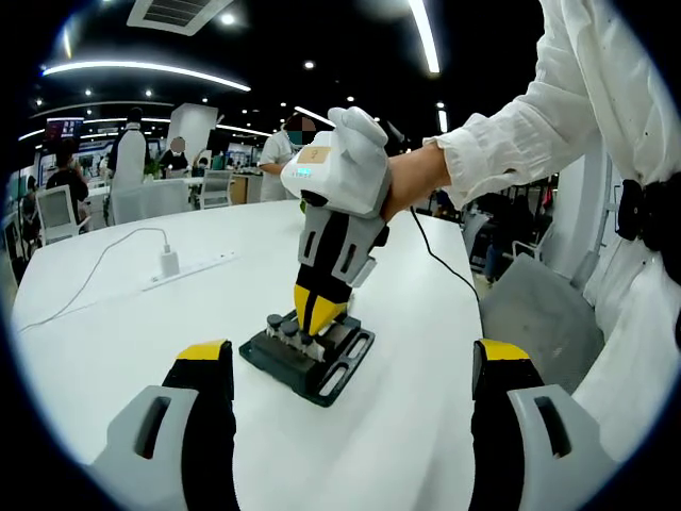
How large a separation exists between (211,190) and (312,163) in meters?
3.244

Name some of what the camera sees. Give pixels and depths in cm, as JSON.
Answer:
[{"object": "vise", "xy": [337, 373], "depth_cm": 24.8}, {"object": "power strip", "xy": [190, 267], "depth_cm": 41.9}]

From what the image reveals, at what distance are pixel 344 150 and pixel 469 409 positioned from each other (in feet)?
1.019

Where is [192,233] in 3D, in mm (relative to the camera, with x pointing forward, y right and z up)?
(619, -523, 51)

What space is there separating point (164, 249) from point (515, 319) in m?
0.691

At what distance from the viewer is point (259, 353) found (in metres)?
0.219

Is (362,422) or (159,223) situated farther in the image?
(159,223)

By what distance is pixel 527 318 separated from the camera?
28.6cm

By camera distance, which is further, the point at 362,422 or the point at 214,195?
the point at 214,195

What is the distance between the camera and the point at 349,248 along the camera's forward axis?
194 millimetres

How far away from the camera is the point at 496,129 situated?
17.6cm

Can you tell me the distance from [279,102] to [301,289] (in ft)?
19.615

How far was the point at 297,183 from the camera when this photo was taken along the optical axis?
151 millimetres

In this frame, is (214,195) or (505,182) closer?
(505,182)

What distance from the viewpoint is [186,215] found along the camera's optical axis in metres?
0.816

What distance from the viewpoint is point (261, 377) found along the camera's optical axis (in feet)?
0.714

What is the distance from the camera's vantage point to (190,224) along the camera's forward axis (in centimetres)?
70.9

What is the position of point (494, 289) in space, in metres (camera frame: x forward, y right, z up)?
(0.443, 0.343, -0.094)
